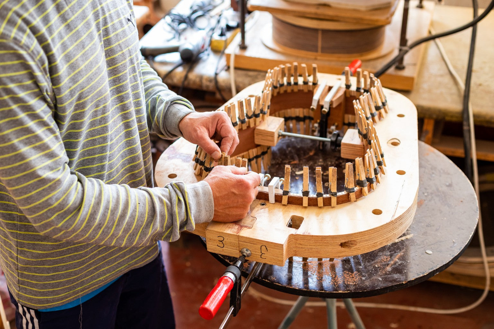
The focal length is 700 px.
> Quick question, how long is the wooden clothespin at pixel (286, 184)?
0.07 metres
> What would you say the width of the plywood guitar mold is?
0.47 metres
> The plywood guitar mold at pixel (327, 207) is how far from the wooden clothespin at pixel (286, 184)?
0.08 metres
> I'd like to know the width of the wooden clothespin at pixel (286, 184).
0.01 metres
